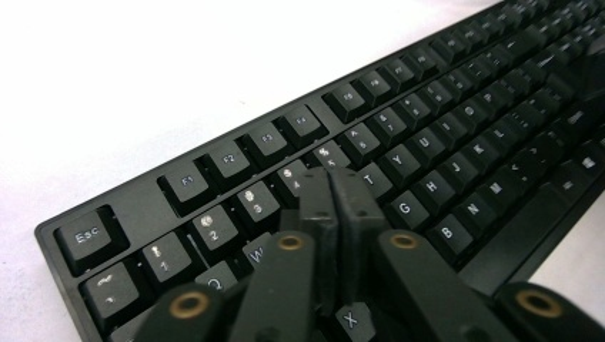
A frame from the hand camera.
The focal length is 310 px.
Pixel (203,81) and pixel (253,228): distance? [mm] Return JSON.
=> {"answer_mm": 97}
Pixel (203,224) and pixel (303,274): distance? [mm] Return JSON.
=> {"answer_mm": 66}
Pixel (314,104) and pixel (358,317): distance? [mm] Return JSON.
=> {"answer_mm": 96}
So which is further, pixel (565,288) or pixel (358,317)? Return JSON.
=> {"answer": "pixel (565,288)"}
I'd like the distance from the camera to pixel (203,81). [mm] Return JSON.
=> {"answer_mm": 173}
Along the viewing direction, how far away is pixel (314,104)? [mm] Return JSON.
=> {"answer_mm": 152}
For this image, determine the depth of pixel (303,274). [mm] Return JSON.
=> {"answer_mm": 61}
